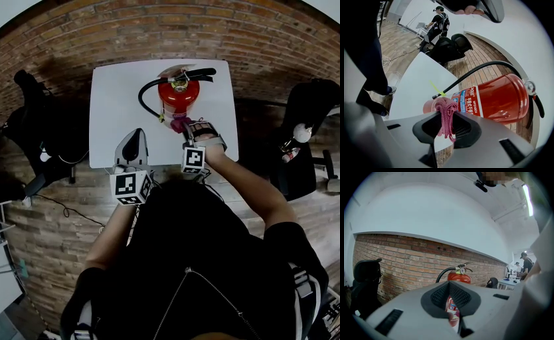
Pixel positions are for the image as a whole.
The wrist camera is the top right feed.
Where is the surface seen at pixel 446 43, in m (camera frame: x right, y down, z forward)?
(-0.018, -0.493, 0.461)

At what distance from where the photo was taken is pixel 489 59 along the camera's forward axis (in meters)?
0.489

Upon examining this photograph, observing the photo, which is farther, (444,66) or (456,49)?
(444,66)

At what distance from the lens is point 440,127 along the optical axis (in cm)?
9.0

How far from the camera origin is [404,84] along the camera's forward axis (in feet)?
0.791

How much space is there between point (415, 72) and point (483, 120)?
0.408 meters

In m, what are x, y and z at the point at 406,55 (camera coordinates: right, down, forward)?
(-1.052, -0.826, 0.943)

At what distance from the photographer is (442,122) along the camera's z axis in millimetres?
91

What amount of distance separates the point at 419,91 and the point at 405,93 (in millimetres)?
88

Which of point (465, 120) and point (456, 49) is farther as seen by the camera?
point (456, 49)

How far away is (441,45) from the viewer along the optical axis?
0.501m

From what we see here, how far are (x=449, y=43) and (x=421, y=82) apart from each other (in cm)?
51.9

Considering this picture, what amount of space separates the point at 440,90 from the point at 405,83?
0.273 meters

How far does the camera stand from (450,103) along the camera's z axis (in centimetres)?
9.7

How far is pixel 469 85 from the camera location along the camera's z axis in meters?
0.582

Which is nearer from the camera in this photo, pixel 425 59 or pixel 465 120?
pixel 465 120

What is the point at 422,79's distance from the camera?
0.337 metres

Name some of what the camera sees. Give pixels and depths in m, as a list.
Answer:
- bunched pink cloth (445, 109): 0.093 m
